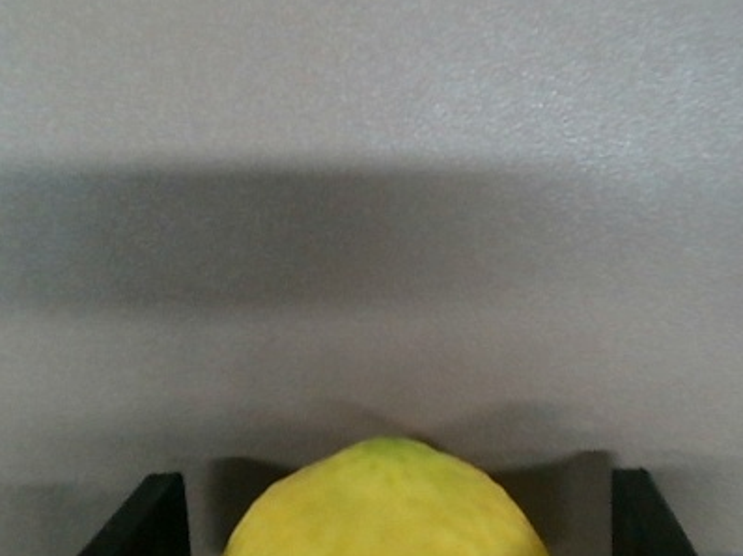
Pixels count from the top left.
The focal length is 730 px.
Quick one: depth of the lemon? 11.4 cm.
